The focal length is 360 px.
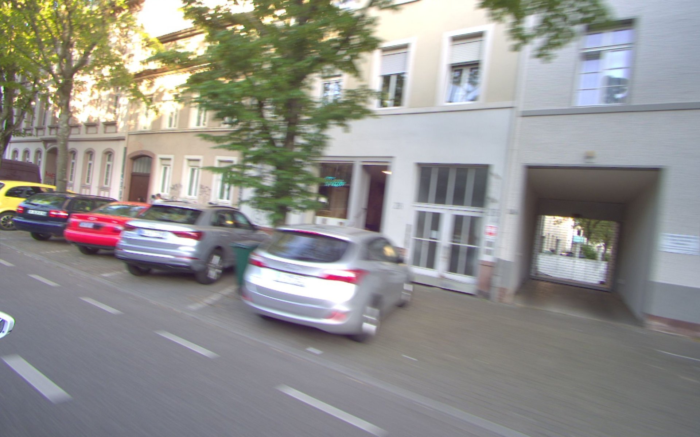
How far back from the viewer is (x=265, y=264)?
4666 millimetres

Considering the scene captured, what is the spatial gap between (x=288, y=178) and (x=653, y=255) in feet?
26.3

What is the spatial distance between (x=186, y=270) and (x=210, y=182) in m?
9.68

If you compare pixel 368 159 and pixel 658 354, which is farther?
pixel 368 159

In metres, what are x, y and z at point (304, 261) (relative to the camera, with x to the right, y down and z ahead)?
(-0.59, 0.40, 4.53)

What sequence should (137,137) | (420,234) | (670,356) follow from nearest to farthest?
(670,356), (420,234), (137,137)

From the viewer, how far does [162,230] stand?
21.8 ft

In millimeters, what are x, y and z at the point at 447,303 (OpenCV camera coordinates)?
(2241, 1689, 8374)

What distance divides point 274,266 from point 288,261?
20 centimetres

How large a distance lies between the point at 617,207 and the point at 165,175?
20.0m

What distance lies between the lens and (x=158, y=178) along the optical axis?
697 inches

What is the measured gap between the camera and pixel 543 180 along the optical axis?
1114 cm

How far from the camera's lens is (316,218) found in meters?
13.0

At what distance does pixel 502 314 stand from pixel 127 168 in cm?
1943

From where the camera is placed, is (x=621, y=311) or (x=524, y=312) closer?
(x=524, y=312)

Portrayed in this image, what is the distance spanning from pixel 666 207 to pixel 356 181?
25.6ft

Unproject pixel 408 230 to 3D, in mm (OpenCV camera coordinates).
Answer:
(1728, 66, 10834)

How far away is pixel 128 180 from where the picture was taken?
751 inches

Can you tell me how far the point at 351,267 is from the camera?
4.52 m

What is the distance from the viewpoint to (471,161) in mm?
9849

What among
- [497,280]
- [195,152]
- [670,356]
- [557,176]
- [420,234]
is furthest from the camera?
[195,152]

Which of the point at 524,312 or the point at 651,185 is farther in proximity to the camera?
the point at 651,185

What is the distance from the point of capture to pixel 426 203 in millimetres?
12290
